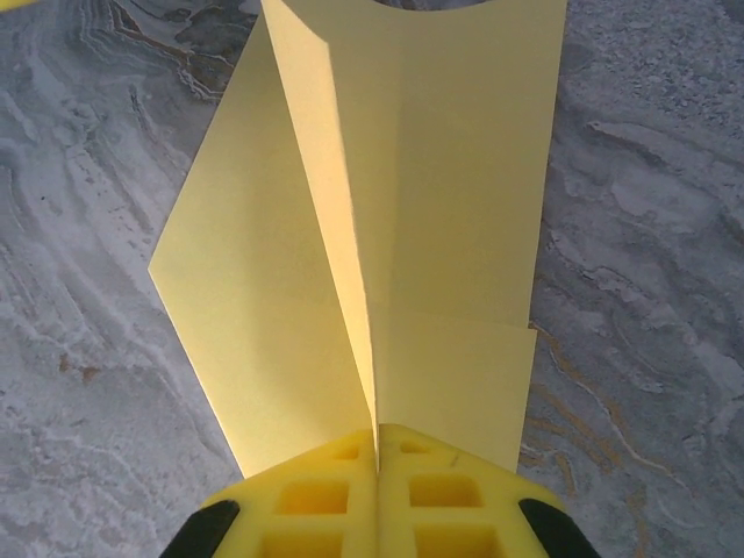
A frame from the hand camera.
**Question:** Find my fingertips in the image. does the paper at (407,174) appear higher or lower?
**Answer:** The paper at (407,174) is higher in the image.

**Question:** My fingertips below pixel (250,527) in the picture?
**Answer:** No.

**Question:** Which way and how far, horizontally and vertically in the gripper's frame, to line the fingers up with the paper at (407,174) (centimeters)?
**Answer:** Move 0.8 centimeters right and 4.6 centimeters up.

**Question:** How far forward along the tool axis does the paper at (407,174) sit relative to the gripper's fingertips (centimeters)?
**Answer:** Looks like 5.1 centimeters.

